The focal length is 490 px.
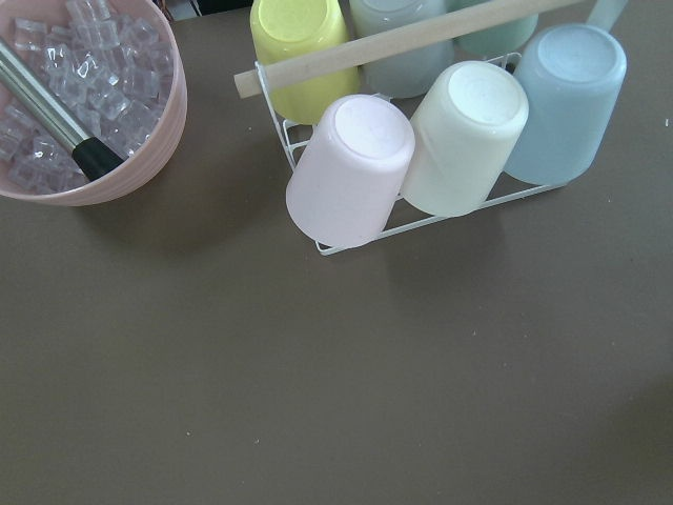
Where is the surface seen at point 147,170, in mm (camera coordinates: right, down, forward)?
(-155, -69, 400)

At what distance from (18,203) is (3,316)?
0.11m

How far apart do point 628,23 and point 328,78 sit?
1.064 feet

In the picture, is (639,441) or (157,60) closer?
(639,441)

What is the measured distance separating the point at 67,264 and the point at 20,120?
13.4 cm

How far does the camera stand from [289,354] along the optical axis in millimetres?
411

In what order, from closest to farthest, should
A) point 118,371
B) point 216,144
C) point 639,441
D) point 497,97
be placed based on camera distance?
point 497,97 < point 639,441 < point 118,371 < point 216,144

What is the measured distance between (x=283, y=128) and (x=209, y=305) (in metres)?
0.17

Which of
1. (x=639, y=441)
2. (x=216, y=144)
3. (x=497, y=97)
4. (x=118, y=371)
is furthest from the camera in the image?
(x=216, y=144)

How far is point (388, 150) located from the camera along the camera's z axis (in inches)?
10.94

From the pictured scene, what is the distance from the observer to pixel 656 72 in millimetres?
446

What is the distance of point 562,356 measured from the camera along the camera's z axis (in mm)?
395

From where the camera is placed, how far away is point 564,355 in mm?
395

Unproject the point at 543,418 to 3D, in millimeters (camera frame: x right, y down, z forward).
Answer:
(162, 128, 385)

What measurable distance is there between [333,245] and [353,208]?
0.04 m

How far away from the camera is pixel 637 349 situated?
1.287 ft

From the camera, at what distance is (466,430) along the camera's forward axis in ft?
1.27

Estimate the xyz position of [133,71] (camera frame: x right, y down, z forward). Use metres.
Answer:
(-0.176, -0.159, 0.421)

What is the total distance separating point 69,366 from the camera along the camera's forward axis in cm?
42.2

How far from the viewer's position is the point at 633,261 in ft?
1.34

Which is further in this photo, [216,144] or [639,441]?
[216,144]

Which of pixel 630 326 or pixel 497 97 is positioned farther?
pixel 630 326

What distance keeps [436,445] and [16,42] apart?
1.606ft
